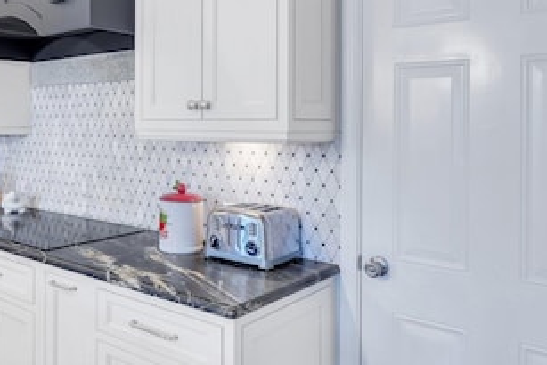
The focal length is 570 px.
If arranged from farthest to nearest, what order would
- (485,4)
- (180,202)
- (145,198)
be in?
1. (145,198)
2. (180,202)
3. (485,4)

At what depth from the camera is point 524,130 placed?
1707mm

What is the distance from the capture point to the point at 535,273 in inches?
68.6

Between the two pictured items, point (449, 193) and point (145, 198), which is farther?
point (145, 198)

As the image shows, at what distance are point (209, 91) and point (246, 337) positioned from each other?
2.58 ft

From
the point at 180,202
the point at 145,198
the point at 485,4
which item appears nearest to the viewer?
the point at 485,4

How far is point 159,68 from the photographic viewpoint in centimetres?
202

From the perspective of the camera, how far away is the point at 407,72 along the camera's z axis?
1.88m

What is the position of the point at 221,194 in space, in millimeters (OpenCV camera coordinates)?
(-217, 48, 2318)

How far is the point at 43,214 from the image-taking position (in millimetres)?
2892

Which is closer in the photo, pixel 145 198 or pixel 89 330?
pixel 89 330

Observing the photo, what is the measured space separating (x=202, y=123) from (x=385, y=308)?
2.81 ft

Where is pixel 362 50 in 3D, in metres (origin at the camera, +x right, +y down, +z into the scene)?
(0.29, -0.45, 1.94)

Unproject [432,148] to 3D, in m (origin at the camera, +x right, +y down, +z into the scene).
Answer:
(0.48, -0.11, 1.86)

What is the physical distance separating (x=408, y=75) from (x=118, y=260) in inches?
45.9

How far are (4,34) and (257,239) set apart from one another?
1.66 m

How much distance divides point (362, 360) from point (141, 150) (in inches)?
49.3

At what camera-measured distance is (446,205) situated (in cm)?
186

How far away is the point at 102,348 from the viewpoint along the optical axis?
191 centimetres

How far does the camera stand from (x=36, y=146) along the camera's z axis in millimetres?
2997

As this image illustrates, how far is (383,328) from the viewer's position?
6.61 feet

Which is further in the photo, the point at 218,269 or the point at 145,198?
the point at 145,198

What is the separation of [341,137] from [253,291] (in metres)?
0.62
